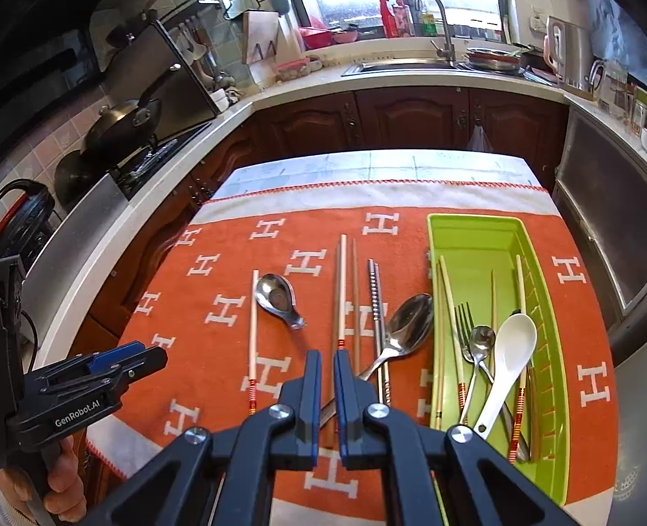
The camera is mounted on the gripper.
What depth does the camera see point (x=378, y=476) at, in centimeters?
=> Roughly 16.6 centimeters.
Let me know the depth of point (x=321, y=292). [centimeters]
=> Roughly 30.8 centimeters.
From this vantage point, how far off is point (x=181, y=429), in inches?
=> Roughly 8.8 inches.
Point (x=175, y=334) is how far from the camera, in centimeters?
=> Roughly 31.7 centimeters.
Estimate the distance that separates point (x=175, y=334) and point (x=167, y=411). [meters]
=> Roughly 0.108 meters.
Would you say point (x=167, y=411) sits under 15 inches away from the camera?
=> Yes.
